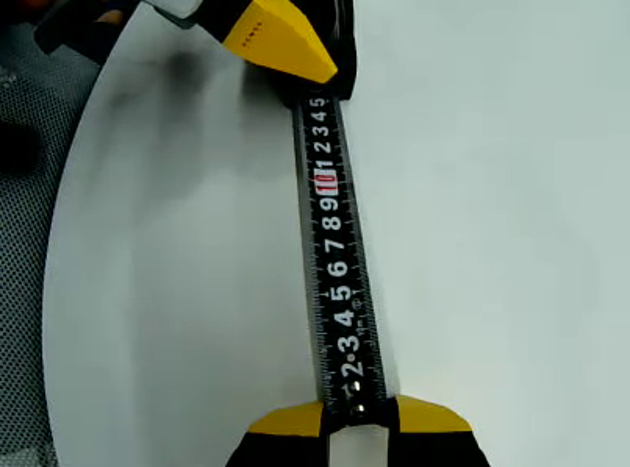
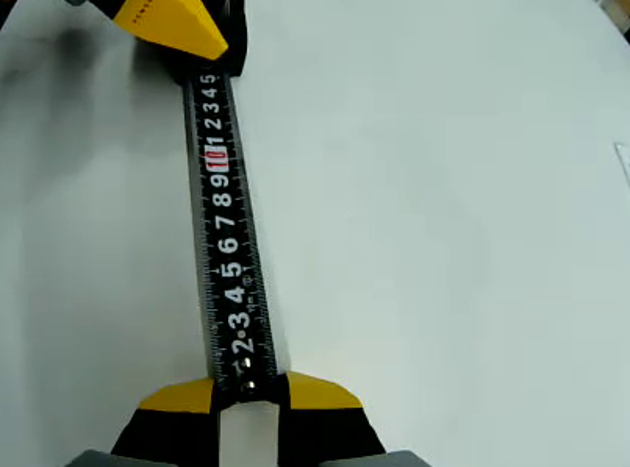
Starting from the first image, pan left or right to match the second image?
right

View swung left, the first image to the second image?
no

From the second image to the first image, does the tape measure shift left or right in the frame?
right

